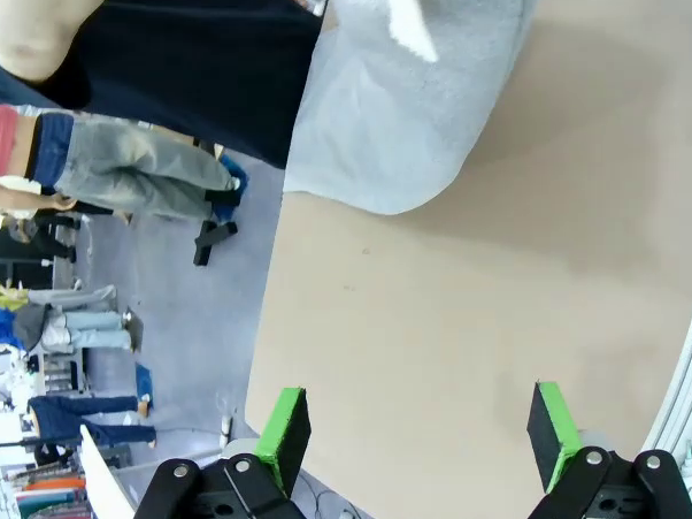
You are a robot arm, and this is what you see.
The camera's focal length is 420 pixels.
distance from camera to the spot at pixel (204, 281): 2394 mm
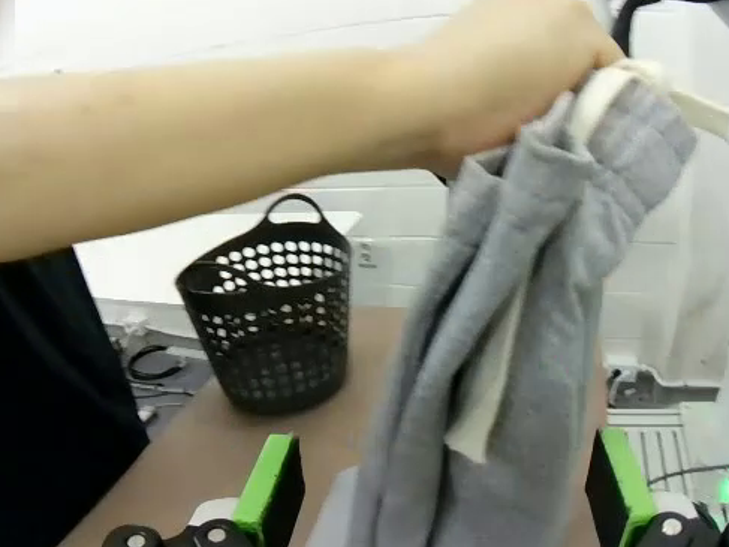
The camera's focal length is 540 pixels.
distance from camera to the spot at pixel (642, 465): 728 mm
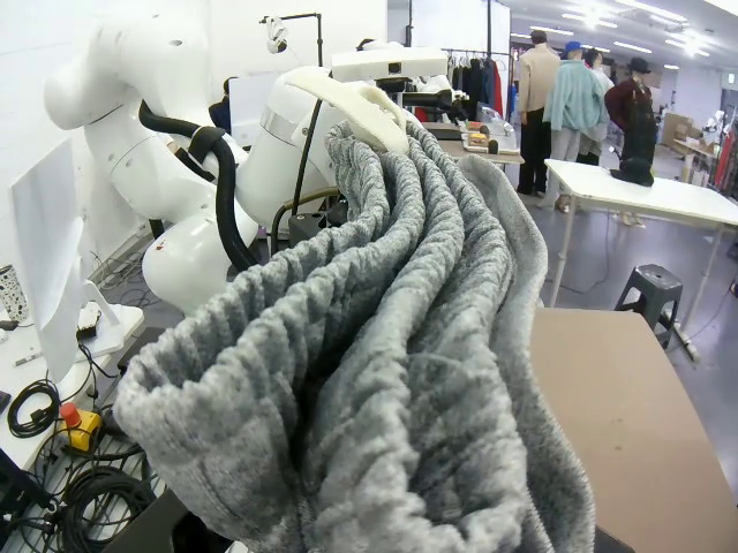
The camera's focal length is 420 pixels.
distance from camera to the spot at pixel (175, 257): 533 mm
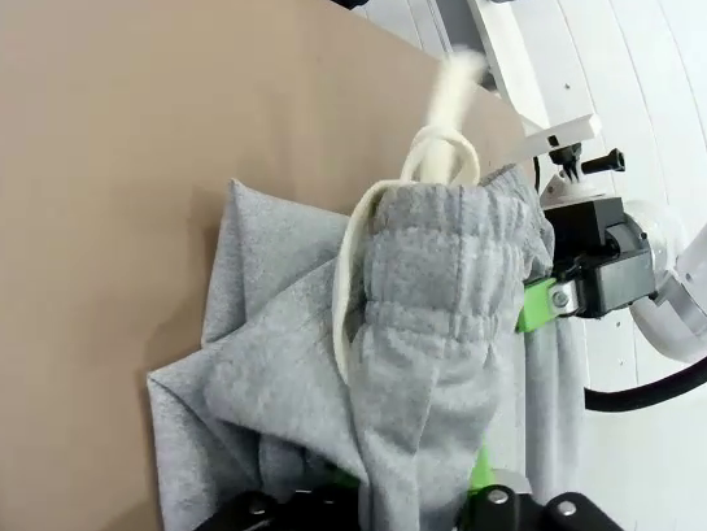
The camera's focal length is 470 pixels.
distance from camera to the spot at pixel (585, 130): 304 mm
